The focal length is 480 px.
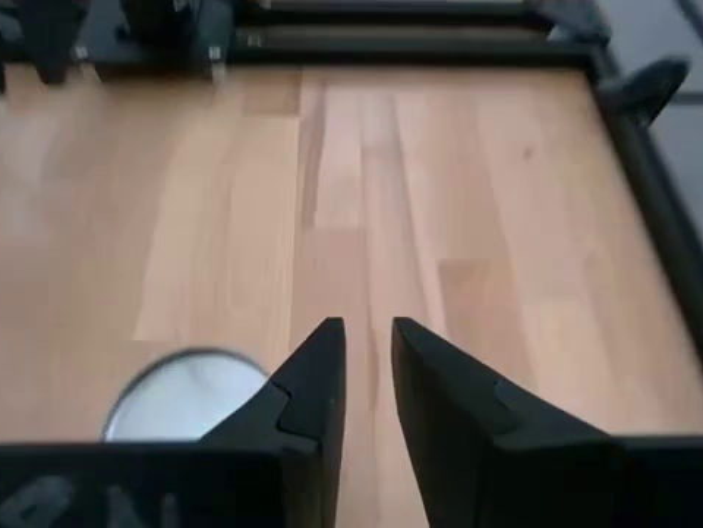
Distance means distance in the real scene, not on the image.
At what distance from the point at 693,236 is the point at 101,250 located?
1.312 feet

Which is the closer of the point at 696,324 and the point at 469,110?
the point at 696,324

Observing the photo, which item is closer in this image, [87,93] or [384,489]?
[384,489]

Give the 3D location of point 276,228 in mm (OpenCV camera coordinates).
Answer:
(-53, -25, 331)

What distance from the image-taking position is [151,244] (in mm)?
318

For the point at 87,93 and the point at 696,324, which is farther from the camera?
the point at 87,93

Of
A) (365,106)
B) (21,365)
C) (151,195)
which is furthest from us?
(365,106)

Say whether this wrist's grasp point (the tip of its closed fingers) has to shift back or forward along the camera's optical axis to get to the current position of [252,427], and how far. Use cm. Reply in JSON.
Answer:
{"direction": "back", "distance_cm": 5.0}

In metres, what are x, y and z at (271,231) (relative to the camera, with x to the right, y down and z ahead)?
(-0.056, -0.023, 0.329)

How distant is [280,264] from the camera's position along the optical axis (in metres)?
0.315

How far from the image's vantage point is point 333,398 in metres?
0.068

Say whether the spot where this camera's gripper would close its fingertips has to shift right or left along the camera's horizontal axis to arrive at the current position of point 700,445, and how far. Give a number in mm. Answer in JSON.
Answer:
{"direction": "right", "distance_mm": 20}

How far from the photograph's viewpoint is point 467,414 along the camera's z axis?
0.064 meters

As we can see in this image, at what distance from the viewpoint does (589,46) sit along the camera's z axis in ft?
1.383

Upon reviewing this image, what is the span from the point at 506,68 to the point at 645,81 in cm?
11.0

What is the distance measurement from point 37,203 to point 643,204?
439 mm

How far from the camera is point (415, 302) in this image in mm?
306

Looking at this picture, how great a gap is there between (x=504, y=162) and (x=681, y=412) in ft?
0.661

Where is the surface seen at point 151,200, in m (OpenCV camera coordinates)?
(-0.145, -0.046, 0.338)

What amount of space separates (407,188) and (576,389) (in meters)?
0.173

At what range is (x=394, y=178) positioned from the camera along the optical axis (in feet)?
1.176

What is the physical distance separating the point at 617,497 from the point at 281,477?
2.6 cm

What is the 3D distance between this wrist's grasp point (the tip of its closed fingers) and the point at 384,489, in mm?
171

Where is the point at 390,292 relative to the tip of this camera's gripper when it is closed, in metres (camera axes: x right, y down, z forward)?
(0.019, 0.000, 0.199)

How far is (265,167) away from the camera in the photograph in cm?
35.8

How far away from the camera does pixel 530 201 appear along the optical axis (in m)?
0.352

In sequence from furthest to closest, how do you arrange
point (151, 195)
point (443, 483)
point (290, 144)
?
1. point (290, 144)
2. point (151, 195)
3. point (443, 483)
